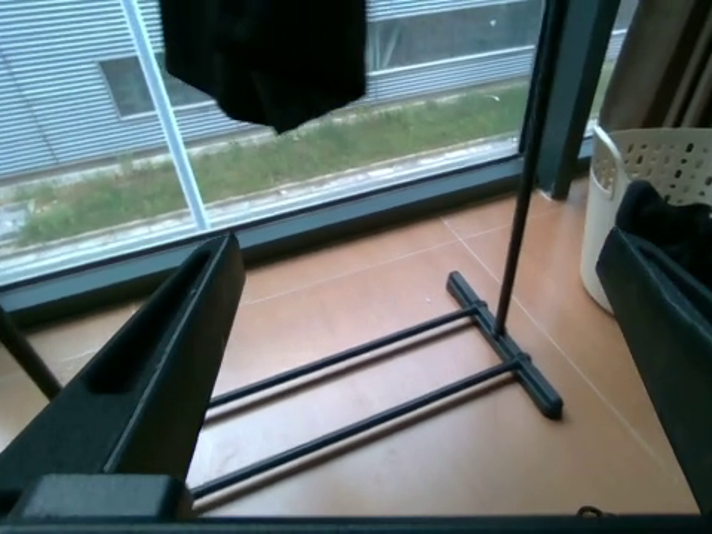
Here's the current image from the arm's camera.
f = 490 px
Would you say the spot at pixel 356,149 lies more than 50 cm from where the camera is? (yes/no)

Yes

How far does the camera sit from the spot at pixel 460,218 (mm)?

1199 mm

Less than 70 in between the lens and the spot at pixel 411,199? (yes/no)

Yes

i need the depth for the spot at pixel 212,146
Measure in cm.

101.6 cm

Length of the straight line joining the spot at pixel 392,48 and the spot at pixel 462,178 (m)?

0.364 m

